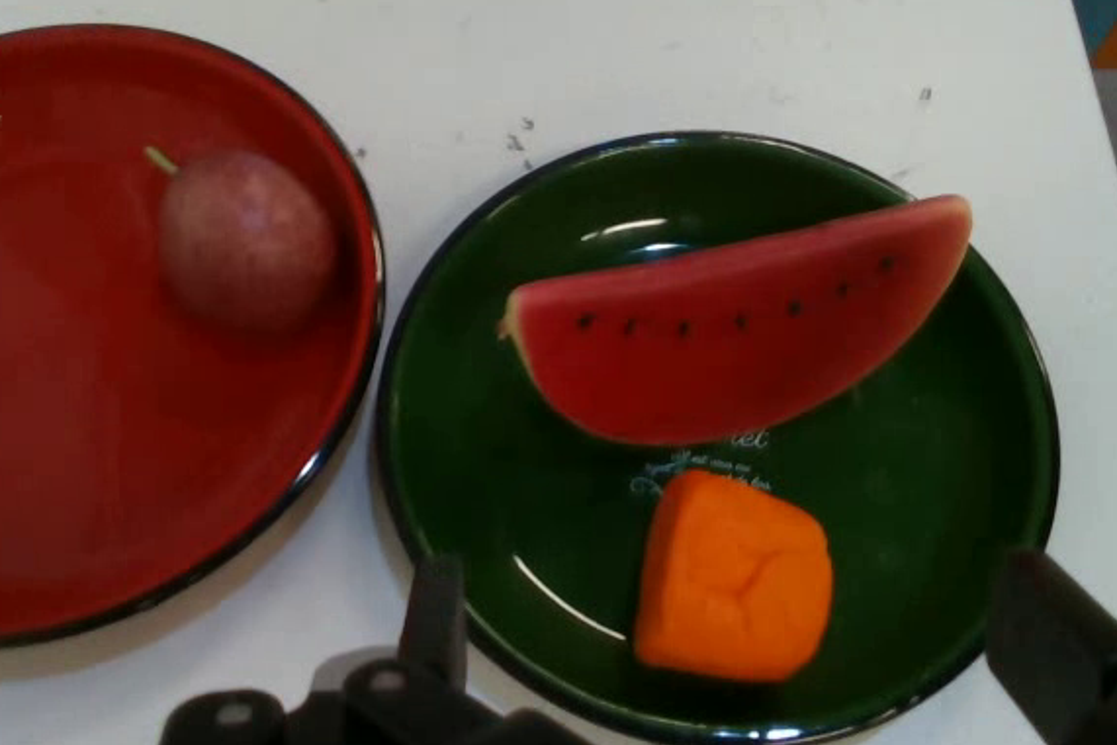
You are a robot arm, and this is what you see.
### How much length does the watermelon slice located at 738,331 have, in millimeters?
140 mm

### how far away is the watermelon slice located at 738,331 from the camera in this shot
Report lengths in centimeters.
38.1 cm

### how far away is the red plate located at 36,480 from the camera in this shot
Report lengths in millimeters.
424 mm

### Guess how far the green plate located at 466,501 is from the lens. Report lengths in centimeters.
41.0 cm

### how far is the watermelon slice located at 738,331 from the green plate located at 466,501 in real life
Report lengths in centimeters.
11.0 cm

